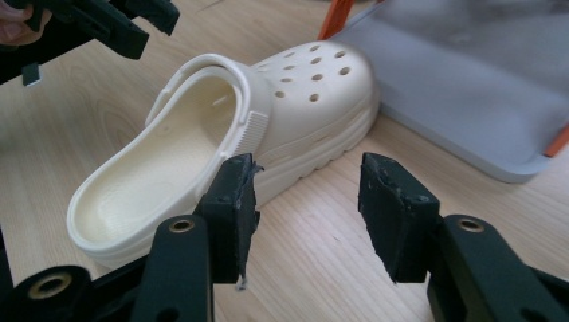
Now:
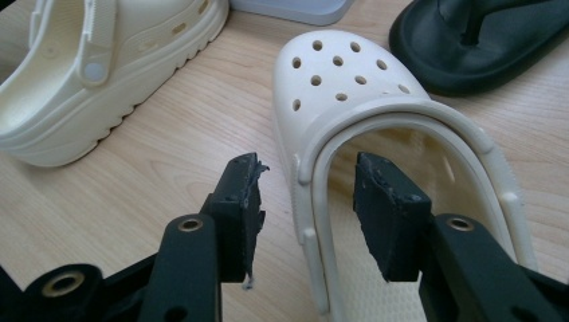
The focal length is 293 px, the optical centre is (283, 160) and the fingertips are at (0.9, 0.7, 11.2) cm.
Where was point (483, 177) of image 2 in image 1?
out of view
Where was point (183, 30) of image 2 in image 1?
[323, 139]
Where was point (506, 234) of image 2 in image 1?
out of view
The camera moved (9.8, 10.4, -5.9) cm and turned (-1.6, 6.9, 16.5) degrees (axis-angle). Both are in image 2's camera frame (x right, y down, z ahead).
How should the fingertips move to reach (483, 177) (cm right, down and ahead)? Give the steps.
In image 1: out of view, so can't triangulate
Estimated depth ≈ 10.3 cm
Right of the camera = (x - centre x) · depth / focal length = (483 - 283) · 10.3 / 293 = 7.0 cm
Down from the camera = (y - centre y) · depth / focal length = (177 - 160) · 10.3 / 293 = 0.6 cm
From the fingertips = (right, down, depth) - fingertips = (7.0, 0.6, 10.3) - (0.9, 0.7, 11.2) = (6.1, -0.1, -0.9) cm
Between the fingers? no
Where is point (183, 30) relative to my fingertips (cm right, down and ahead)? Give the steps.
In image 1: (323, 139)
Lens distortion: small
With the camera's turn undone = (323, 139) rotated by (1.6, -6.9, -16.5) degrees = (279, 126)
Parallax in x = 279 - 183 = 96 px
Pixels from centre = 279 - 283 = -4 px
Depth = (focal length · move right - pixels from centre · move ahead) / parallax = (293 · 9.8 - (-4) · (-5.9)) / 96 = (2871.4 - 23.6) / 96 = 2847.8 / 96 = 29.7 cm
Right of the camera ≈ -10.3 cm
Down from the camera ≈ -13.4 cm
From the fingertips = (right, down, depth) - fingertips = (-10.3, -13.4, 29.7) - (0.9, 0.7, 11.2) = (-11.2, -14.1, 18.5) cm
Between the fingers? no
